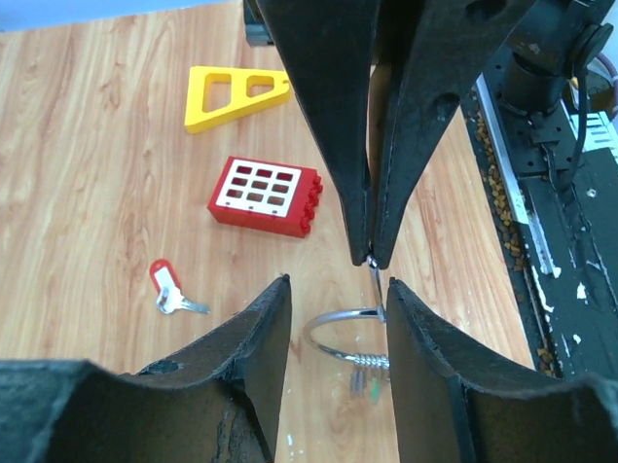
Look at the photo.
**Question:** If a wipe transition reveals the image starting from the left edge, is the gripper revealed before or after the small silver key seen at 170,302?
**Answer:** after

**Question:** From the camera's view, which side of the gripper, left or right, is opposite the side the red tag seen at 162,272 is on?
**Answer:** right

